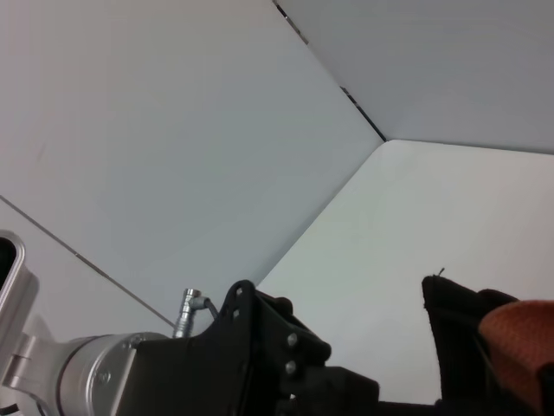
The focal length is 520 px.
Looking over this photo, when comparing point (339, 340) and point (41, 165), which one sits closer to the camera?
point (339, 340)

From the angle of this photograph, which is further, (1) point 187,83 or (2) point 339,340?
(1) point 187,83

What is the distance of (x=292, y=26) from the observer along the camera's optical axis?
69.3cm

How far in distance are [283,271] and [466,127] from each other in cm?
29.5

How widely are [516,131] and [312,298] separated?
0.29 metres

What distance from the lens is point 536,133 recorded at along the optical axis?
514 mm

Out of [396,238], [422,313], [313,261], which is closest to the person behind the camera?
[422,313]

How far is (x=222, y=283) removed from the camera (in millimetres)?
731

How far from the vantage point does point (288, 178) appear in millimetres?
738

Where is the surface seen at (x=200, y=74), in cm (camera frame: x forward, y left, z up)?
(66.2, 10.4, 17.0)

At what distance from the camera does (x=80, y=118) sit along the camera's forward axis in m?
0.62

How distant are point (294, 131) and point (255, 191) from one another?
3.94 inches

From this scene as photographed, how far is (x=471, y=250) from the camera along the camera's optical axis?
49.9cm

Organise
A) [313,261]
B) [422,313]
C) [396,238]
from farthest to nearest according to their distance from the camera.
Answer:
[313,261] → [396,238] → [422,313]

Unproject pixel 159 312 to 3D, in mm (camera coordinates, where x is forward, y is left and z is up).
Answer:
(705, 165, -138)

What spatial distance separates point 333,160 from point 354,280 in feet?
0.74

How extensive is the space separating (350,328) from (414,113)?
0.923 feet

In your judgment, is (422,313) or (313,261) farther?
(313,261)

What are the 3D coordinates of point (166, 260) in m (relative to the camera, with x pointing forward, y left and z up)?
(0.693, 0.154, -0.068)

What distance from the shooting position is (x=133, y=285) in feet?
2.24

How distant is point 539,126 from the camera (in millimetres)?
501

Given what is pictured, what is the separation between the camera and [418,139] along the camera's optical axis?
0.70 meters

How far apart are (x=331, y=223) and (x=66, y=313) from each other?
1.173 ft
